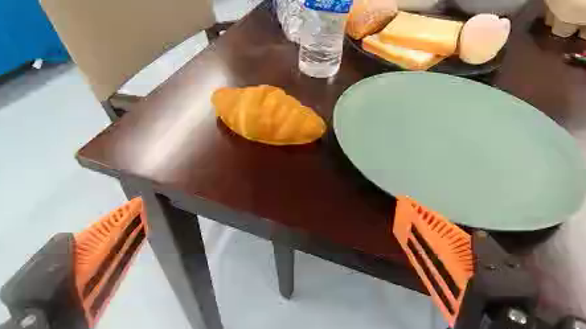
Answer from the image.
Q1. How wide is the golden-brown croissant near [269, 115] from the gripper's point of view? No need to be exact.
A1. 69 millimeters

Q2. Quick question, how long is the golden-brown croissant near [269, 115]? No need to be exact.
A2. 124 millimeters

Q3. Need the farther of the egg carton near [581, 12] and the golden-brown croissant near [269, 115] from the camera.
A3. the egg carton

